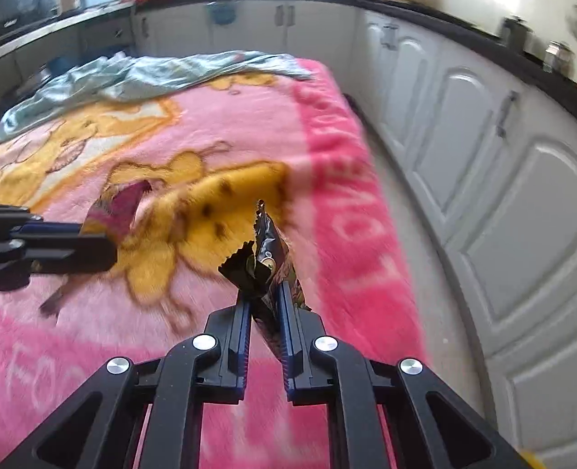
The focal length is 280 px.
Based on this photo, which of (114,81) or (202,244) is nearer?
(202,244)

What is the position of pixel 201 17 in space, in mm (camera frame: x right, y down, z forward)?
(-447, -1176, 1116)

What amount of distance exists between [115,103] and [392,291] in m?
0.514

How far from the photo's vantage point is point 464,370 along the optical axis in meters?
0.644

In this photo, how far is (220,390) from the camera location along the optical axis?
67 mm

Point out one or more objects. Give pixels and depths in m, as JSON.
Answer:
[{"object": "crumpled light blue cloth", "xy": [140, 76], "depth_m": 0.407}]

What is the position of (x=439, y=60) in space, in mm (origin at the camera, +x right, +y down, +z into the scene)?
(516, -560, 689)

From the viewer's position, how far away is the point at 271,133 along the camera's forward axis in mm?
328

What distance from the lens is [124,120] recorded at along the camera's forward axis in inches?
13.73

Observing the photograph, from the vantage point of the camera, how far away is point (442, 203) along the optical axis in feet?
2.713

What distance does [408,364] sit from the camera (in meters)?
0.070

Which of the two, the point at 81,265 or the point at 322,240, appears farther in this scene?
the point at 322,240

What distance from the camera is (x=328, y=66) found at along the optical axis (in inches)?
56.27

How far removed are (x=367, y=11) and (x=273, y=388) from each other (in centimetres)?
161.4

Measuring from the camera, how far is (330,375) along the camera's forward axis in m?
0.073

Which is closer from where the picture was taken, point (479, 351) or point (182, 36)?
point (479, 351)

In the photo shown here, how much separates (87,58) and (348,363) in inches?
71.05

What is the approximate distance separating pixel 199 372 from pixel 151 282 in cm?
14.1
